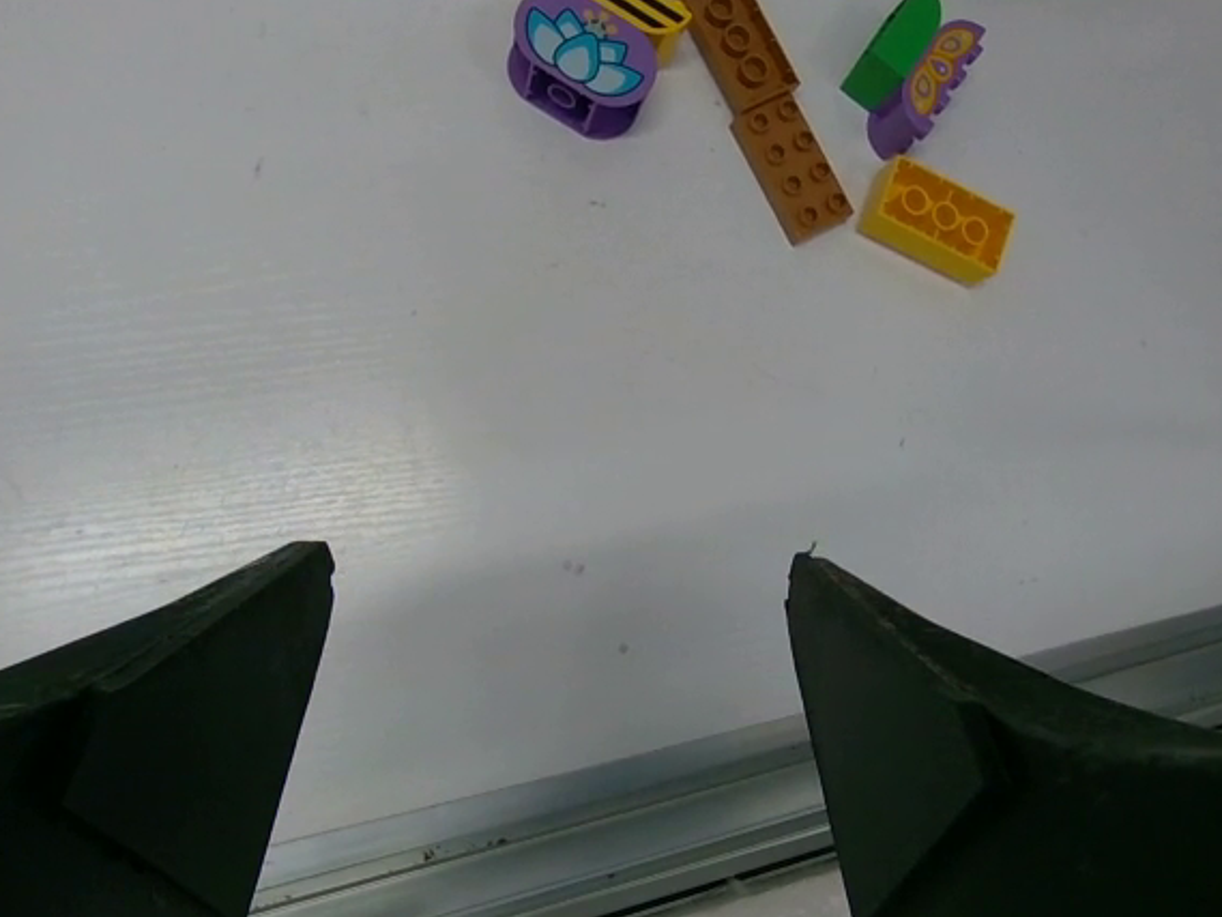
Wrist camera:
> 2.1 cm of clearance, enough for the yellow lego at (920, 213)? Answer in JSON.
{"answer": false}
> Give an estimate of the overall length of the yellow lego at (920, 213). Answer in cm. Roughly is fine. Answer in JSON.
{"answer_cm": 7}
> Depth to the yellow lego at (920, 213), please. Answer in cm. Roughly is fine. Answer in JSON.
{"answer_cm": 38}
